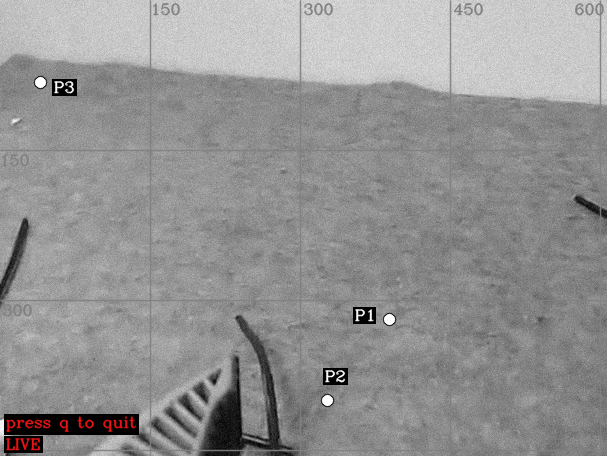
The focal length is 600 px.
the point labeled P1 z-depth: 12.5 inches
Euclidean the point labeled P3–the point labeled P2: 16.8 inches
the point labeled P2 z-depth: 11.2 inches
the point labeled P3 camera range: 22.0 inches
